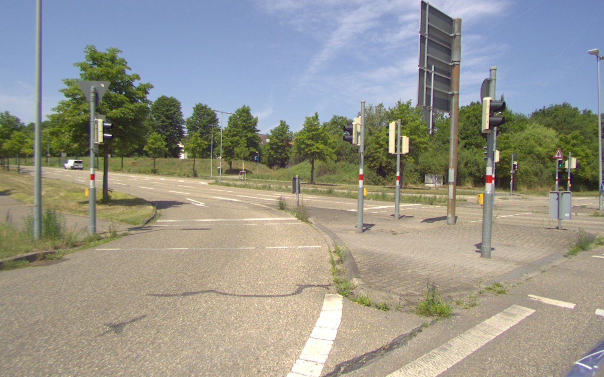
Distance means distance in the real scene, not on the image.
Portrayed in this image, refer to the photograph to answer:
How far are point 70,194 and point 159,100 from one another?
61.2 metres

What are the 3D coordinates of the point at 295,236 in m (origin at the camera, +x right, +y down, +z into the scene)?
(-0.18, 1.17, 9.57)

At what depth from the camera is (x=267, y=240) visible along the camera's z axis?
905cm

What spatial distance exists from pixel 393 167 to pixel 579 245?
3888cm

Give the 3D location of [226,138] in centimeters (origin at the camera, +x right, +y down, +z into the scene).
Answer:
(-1205, -773, 5895)

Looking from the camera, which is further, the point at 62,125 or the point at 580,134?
the point at 580,134

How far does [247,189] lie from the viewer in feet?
103

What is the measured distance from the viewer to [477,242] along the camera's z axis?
8834 millimetres

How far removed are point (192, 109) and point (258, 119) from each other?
14294mm

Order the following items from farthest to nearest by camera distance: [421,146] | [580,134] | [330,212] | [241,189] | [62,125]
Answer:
1. [580,134]
2. [421,146]
3. [241,189]
4. [62,125]
5. [330,212]

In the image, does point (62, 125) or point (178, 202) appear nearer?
point (62, 125)

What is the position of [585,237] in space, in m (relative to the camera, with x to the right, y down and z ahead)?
(6.34, 1.04, 8.59)

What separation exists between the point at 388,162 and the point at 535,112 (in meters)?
42.3

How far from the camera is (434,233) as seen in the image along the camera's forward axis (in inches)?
399

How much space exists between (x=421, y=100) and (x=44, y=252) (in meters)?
10.2

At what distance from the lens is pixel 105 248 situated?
787 centimetres

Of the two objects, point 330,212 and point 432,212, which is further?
point 432,212

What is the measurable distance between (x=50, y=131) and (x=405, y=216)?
49.3ft

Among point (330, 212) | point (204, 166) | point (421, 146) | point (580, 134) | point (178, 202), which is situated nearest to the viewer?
point (330, 212)

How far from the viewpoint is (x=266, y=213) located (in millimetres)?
15475

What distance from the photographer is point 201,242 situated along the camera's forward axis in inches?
343

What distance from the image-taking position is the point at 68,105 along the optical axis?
54.7 ft

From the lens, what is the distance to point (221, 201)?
825 inches
